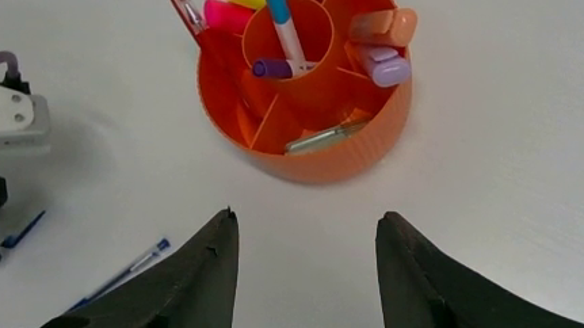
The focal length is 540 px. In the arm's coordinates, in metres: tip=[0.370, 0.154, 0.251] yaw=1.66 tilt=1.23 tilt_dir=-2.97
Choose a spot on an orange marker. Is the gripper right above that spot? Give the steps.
Orange marker: at (393, 26)
Going straight down, the gripper lands at: (401, 297)
Offset right in the picture ≈ 0.018 m
Offset up in the picture ≈ 0.145 m
Picture right, in the arm's axes = (cos(yaw), sin(yaw)) = (cos(1.66), sin(1.66)) = (-0.089, 0.996)
Picture up, in the arm's axes = (-sin(yaw), cos(yaw)) = (-0.996, -0.089)
Move = offset right * picture right + offset up * picture up = 0.018 * (-0.089, 0.996) + 0.145 * (-0.996, -0.089) = (-0.146, 0.005) m
New position = tip + move = (0.370, 0.154) + (-0.146, 0.005) = (0.224, 0.159) m
Distance to move = sqrt((-0.146)^2 + 0.005^2) = 0.146 m
Lined up (within 0.02 m)? 0.146 >= 0.02, so no
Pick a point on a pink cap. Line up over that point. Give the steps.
Pink cap: at (228, 16)
Going straight down, the gripper lands at: (401, 297)
Offset right in the picture ≈ -0.099 m
Offset up in the picture ≈ 0.187 m
Picture right, in the arm's axes = (cos(yaw), sin(yaw)) = (cos(1.66), sin(1.66)) = (-0.089, 0.996)
Picture up, in the arm's axes = (-sin(yaw), cos(yaw)) = (-0.996, -0.089)
Move = offset right * picture right + offset up * picture up = -0.099 * (-0.089, 0.996) + 0.187 * (-0.996, -0.089) = (-0.177, -0.115) m
New position = tip + move = (0.370, 0.154) + (-0.177, -0.115) = (0.193, 0.039) m
Distance to move = sqrt((-0.177)^2 + (-0.115)^2) = 0.211 m
Lined up to begin with (within 0.02 m)? 0.211 >= 0.02, so no
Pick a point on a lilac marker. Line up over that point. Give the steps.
Lilac marker: at (282, 69)
Going straight down, the gripper lands at: (401, 297)
Offset right in the picture ≈ -0.054 m
Offset up in the picture ≈ 0.132 m
Picture right, in the arm's axes = (cos(yaw), sin(yaw)) = (cos(1.66), sin(1.66)) = (-0.089, 0.996)
Picture up, in the arm's axes = (-sin(yaw), cos(yaw)) = (-0.996, -0.089)
Move = offset right * picture right + offset up * picture up = -0.054 * (-0.089, 0.996) + 0.132 * (-0.996, -0.089) = (-0.127, -0.066) m
New position = tip + move = (0.370, 0.154) + (-0.127, -0.066) = (0.243, 0.088) m
Distance to move = sqrt((-0.127)^2 + (-0.066)^2) = 0.143 m
Lined up to begin with (within 0.02 m)? 0.143 >= 0.02, so no
